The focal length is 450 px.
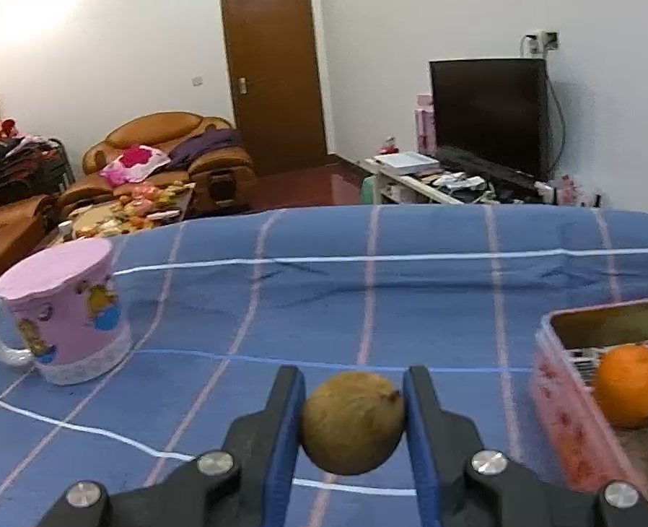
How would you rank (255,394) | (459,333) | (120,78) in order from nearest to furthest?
(255,394) → (459,333) → (120,78)

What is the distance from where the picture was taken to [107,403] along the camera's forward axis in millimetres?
257

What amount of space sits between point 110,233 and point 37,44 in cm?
313.5

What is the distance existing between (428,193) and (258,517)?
1.790 metres

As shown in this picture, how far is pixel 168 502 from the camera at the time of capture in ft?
0.214

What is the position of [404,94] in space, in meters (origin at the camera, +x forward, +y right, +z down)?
(2.654, 0.503, -1.085)

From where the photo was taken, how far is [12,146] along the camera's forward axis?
3058 mm

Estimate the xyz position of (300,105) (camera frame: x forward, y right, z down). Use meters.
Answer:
(4.182, -0.245, -1.556)

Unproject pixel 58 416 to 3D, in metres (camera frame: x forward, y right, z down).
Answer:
(0.246, -0.180, 0.101)

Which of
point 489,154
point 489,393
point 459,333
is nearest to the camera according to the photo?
point 489,393

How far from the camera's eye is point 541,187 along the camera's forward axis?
1341 mm

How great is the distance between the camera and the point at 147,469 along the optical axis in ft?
0.668

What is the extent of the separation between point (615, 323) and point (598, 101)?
1371 millimetres

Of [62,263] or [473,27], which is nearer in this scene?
[62,263]

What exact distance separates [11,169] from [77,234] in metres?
2.260

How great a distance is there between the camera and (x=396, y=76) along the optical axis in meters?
2.700

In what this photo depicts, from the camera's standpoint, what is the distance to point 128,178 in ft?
9.970

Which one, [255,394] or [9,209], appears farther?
[9,209]

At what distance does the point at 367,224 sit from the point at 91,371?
9.38 inches

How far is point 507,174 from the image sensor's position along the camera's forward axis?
1.569 m

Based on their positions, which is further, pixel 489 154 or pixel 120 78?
pixel 120 78

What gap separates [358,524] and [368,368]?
113 millimetres

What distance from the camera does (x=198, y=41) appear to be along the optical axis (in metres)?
3.701
